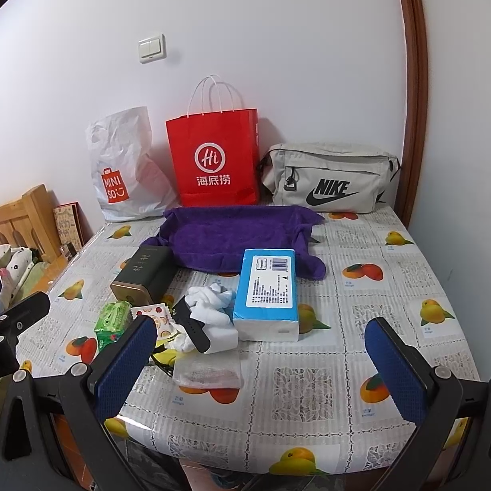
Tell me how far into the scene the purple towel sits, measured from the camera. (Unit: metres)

0.569

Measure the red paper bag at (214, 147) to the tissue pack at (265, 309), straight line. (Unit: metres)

0.456

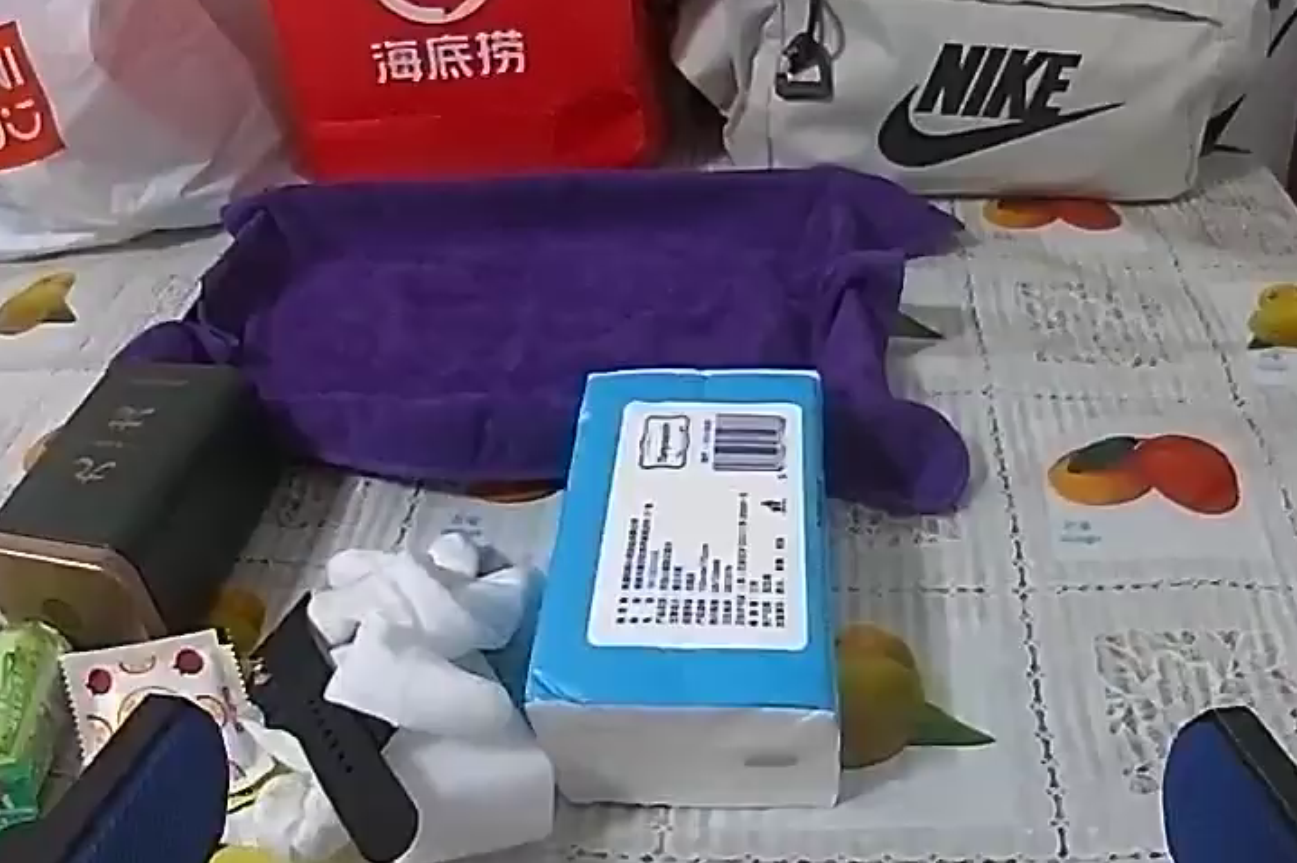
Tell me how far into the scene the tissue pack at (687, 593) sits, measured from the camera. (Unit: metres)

0.332

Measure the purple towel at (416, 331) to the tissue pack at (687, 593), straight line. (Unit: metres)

0.277

